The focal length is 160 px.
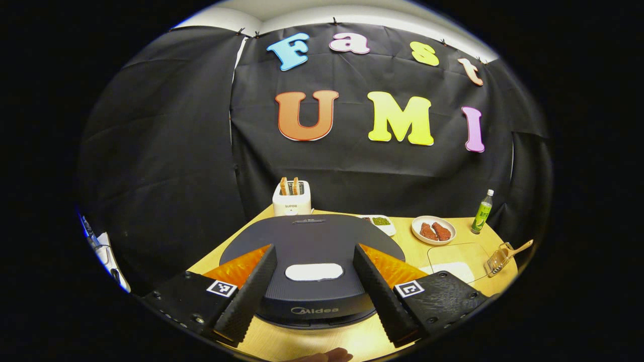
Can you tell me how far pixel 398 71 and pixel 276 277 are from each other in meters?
0.988

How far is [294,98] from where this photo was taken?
68.7 centimetres

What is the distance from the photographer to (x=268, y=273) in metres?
0.107

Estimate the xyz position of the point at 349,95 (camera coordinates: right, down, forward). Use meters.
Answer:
(0.137, -0.485, 0.664)

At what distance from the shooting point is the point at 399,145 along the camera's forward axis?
69.2 cm

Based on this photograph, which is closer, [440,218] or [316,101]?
[440,218]

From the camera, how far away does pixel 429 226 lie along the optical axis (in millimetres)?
517

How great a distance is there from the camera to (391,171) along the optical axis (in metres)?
0.731

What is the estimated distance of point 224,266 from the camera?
0.087 m

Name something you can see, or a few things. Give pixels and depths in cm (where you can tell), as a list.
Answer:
- wooden spoon (522, 247)
- dark rice cooker (312, 236)
- white toaster (292, 198): 45.2 cm
- green bottle (484, 205)

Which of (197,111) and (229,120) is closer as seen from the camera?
(197,111)

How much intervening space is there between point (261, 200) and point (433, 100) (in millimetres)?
1148

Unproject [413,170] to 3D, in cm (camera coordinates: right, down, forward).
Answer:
(46.0, -7.2, 70.5)

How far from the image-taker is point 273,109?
710 millimetres

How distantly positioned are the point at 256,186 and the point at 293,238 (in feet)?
2.400

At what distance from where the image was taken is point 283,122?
0.723 m

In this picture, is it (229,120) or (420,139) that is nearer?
(420,139)

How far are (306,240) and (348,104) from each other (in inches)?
28.55
